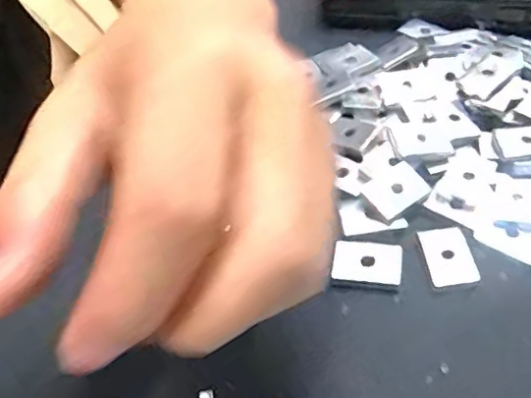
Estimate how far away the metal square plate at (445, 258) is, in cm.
24.9
